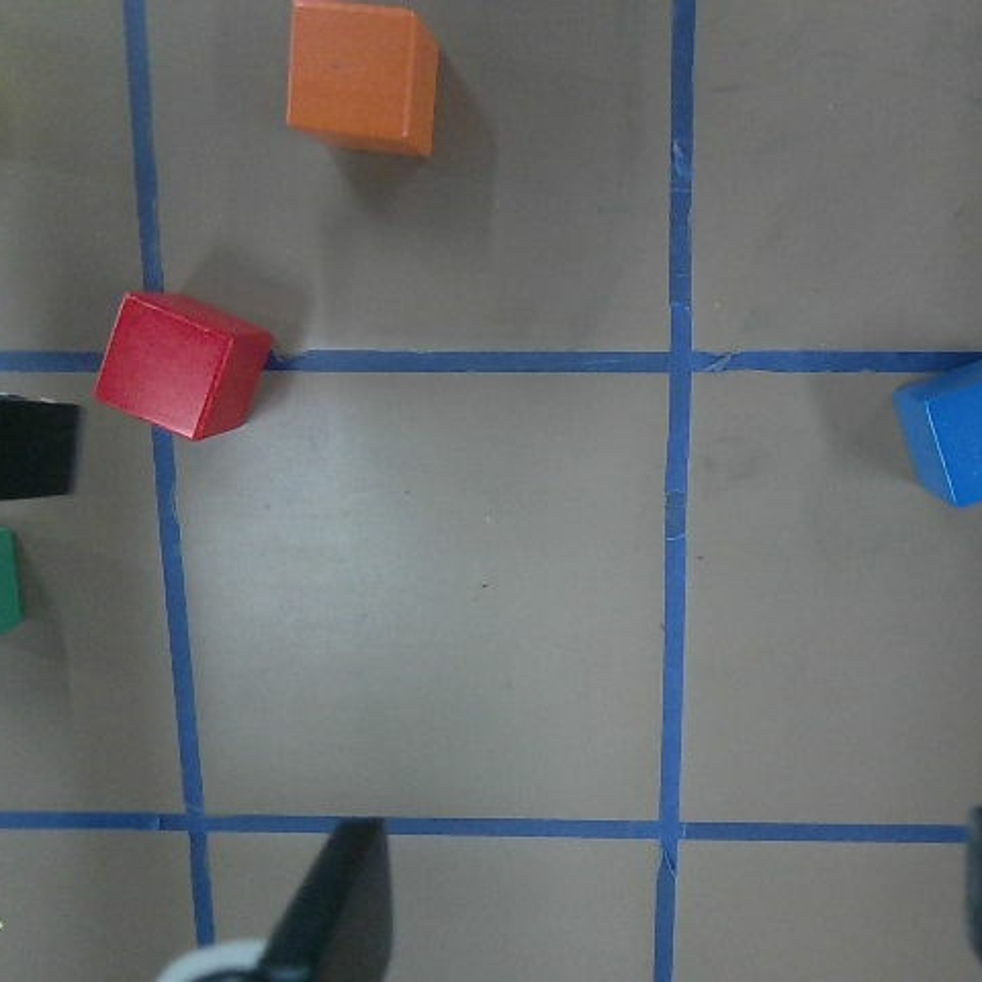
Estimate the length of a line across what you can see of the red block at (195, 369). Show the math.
Actual span ≈ 6.2 cm
Edge pixels: (111, 341), (254, 390)
Apparent span = sqrt((254 - 111)^2 + (390 - 341)^2) = 151 px
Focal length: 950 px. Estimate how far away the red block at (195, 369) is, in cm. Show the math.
Depth = focal length * actual span / apparent span = 950 * 6.2 / 151 = 39.0 cm
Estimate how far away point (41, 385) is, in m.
0.45
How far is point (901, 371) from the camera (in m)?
0.44
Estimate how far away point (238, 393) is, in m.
0.43
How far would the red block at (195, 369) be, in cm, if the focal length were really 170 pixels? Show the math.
Depth = focal length * actual span / apparent span = 170 * 6.2 / 151 = 7.0 cm
